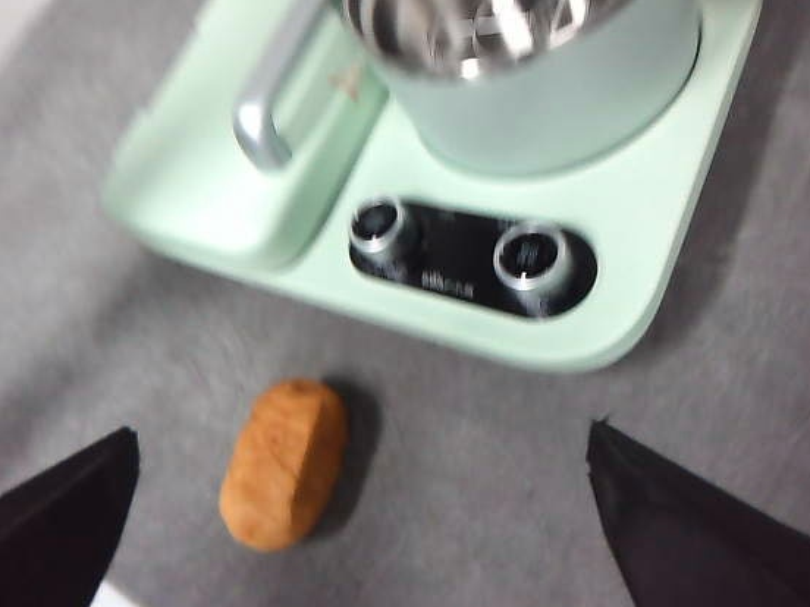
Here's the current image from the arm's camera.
Q1. The orange-brown oval potato: how far in front of the fingers, along the direction the hand points? Roughly is fine.
A1. approximately 18cm

Q2. How big a vertical shift, in the tool frame, aims the gripper at the orange-brown oval potato? Roughly is fine.
A2. down 14cm

Q3. Relative to my gripper, is the orange-brown oval potato on the left or the right?
A3. left

